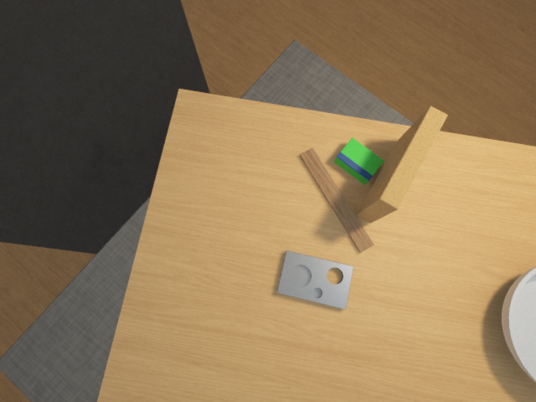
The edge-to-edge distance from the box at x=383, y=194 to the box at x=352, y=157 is 5 millimetres.
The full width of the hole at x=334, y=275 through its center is 20 millimetres.
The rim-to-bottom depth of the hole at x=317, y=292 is 7 millimetres.
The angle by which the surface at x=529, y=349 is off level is 0°.
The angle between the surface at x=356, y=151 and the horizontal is 0°.
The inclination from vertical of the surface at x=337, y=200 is 90°.
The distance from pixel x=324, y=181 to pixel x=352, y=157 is 46 millimetres.
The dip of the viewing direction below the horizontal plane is 77°.
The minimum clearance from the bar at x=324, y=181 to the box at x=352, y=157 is 15 millimetres.
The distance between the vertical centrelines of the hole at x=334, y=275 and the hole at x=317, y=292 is 30 millimetres.
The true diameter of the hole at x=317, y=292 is 12 millimetres.
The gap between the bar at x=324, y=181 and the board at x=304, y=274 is 20 millimetres.
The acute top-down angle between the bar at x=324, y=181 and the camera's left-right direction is 60°.
